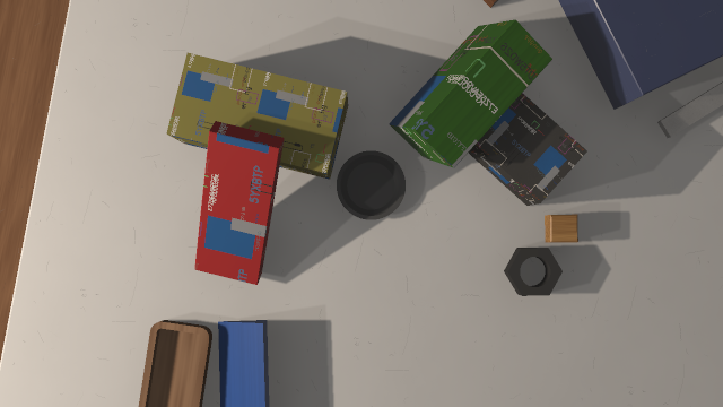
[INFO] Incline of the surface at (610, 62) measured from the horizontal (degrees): 90
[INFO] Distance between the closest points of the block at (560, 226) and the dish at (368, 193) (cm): 11.8
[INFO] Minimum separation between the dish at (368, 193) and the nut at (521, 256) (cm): 10.2
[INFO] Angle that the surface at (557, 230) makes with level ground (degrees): 2
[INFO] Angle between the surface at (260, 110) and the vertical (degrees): 90
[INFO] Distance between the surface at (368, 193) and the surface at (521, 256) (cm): 13.4
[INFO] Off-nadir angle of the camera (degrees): 2
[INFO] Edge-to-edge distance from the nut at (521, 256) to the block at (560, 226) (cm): 0.4
